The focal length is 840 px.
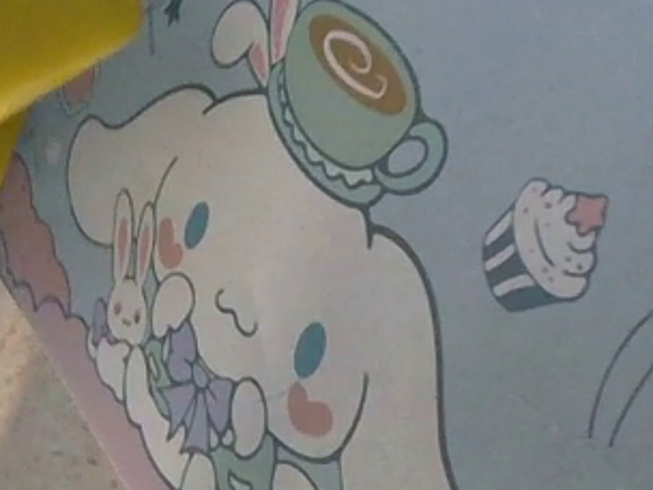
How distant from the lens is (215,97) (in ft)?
0.44

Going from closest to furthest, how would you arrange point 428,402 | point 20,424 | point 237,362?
point 428,402
point 237,362
point 20,424

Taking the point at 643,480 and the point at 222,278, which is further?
the point at 222,278

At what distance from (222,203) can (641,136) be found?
0.07 meters

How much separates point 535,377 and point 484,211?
0.063ft

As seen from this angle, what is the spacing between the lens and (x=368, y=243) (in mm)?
106

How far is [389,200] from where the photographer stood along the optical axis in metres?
0.10

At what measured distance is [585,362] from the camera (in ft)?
0.27

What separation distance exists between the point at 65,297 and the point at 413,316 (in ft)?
0.29

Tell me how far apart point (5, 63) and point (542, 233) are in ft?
0.20

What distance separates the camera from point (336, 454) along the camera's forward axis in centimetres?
10.6

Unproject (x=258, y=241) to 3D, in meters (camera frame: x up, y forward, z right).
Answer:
(0.000, 0.122, -0.009)

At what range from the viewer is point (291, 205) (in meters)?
0.12

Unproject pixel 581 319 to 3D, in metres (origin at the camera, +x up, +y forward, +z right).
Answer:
(-0.007, 0.082, 0.026)

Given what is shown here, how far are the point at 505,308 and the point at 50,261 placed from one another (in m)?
0.11

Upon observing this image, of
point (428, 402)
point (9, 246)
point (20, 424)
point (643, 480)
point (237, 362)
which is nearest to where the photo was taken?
point (643, 480)

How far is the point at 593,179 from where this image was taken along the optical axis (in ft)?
0.27

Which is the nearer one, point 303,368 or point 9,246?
point 303,368

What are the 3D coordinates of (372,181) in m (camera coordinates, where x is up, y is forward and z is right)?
(0.008, 0.106, 0.006)

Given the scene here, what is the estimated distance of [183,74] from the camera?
0.14 m

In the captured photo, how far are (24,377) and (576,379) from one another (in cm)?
30.0

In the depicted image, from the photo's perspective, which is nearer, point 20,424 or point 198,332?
point 198,332

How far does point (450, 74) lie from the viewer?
99 millimetres
